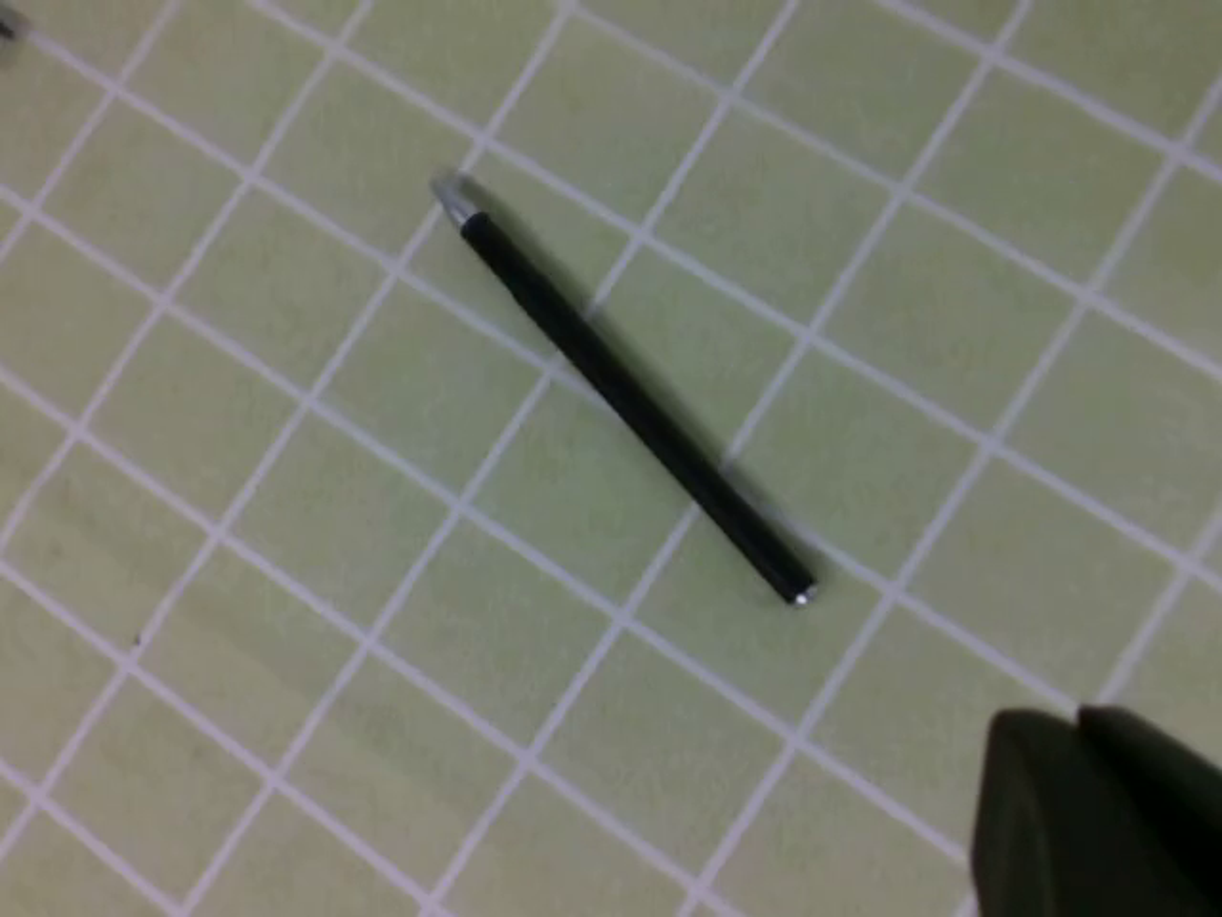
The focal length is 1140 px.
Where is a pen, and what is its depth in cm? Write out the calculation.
Position in the image: (537, 295)
Edge pixels: (435, 179), (807, 599)
Span in pixels = √((807 - 435)² + (599 - 179)²) = 561 px
Real span ≈ 13.6 cm
Distance from the camera = focal length · real span / span in pixels = 1140 · 13.6 / 561 = 27.6 cm
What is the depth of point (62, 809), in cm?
27.3
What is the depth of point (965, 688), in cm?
25.4
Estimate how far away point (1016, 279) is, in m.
0.264
